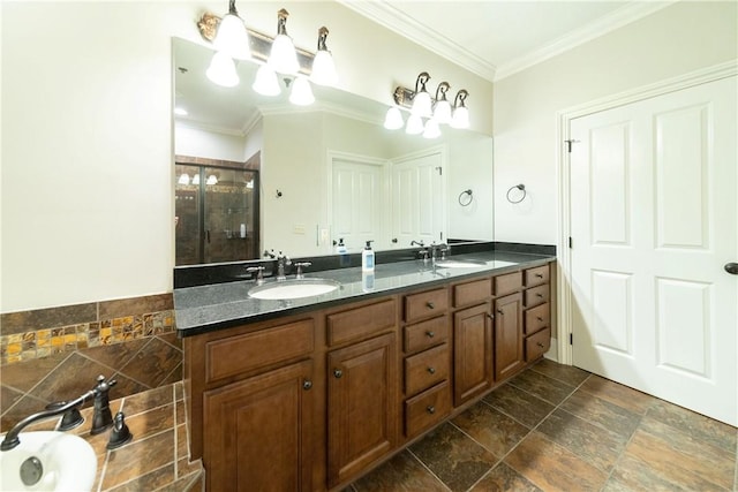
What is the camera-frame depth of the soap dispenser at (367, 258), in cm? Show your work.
Opposite edges: (368, 240), (368, 272)
Real span across the line of sight: about 20.1 cm
Apparent span = 272 - 240 = 32 px
Focal length: about 290 px
Depth = focal length * real span / apparent span = 290 * 20.1 / 32 = 182.2 cm
